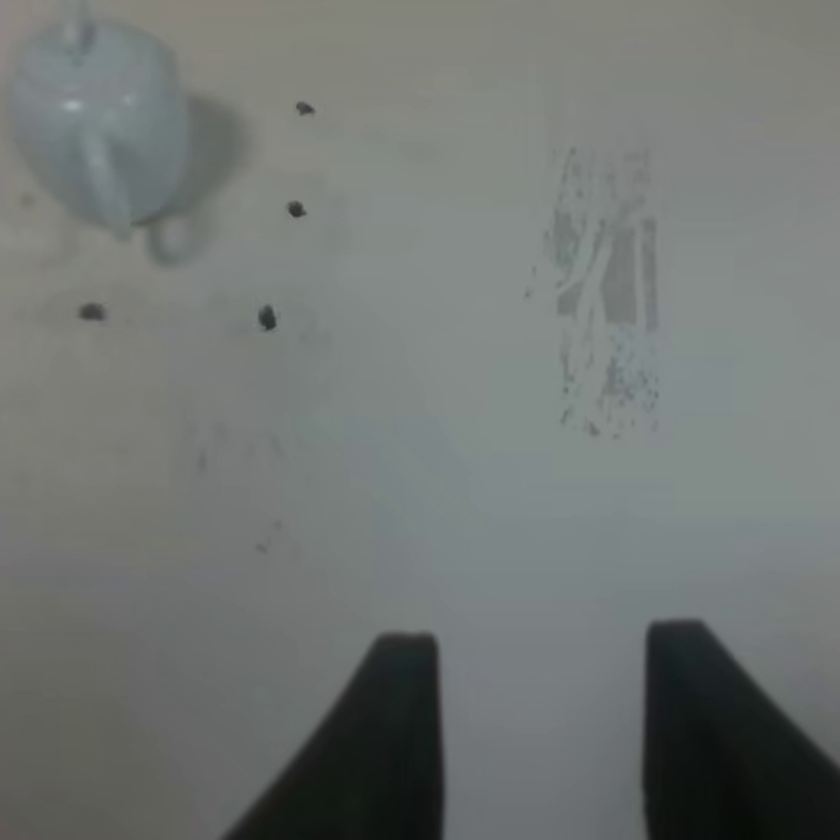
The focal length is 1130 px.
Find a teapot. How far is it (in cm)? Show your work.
Location: (97, 112)
Edges: (48, 187), (160, 39)
Size in pixels = √((160 - 48)² + (187 - 39)²) = 186 px
True size ≈ 7.6 cm
Depth = focal length × true size / size in pixels = 1130 × 7.6 / 186 = 46.2 cm
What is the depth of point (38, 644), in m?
0.382
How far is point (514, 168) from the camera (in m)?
0.530
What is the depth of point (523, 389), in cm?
45.2
